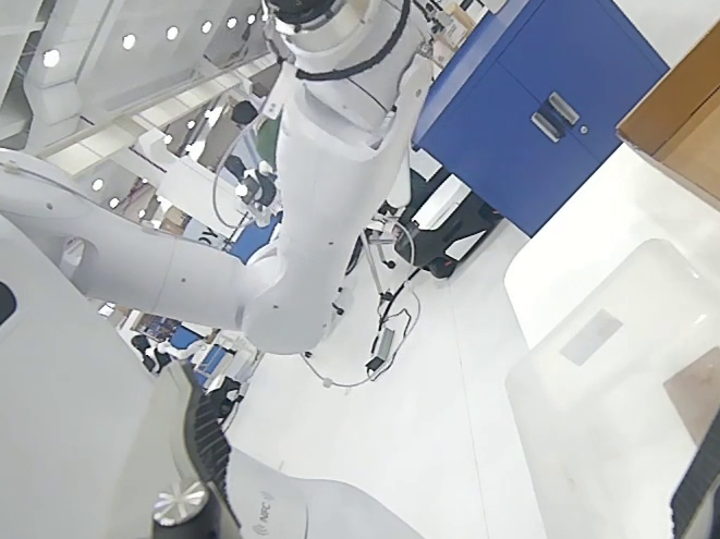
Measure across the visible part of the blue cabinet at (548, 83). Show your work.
True span: about 63.7 cm
Endpoints: (468, 185), (613, 2)
Span in the image = sqrt((613 - 468)^2 + (185 - 2)^2) = 233 px
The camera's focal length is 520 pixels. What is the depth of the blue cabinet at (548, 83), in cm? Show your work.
Distance from the camera = focal length * true span / span in the image = 520 * 63.7 / 233 = 142.2 cm
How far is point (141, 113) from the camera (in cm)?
559.4
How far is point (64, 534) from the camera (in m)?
0.28
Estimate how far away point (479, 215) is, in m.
2.67
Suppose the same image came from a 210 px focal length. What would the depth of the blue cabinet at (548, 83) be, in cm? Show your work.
Distance from the camera = focal length * true span / span in the image = 210 * 63.7 / 233 = 57.4 cm
